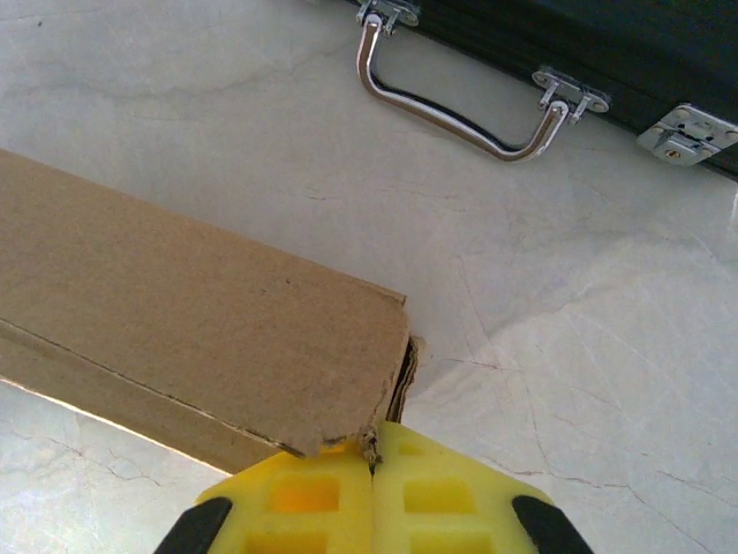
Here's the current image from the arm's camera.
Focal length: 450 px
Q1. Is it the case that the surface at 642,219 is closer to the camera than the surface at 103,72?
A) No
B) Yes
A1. B

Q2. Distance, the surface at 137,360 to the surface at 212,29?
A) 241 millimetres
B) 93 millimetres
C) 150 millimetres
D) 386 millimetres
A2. A

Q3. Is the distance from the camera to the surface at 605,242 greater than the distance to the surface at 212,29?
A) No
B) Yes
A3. A

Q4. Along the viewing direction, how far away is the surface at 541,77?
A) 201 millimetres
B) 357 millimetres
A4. A

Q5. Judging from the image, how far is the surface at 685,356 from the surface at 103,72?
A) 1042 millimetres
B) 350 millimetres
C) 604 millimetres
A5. B

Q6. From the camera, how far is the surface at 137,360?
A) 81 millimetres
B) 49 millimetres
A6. A

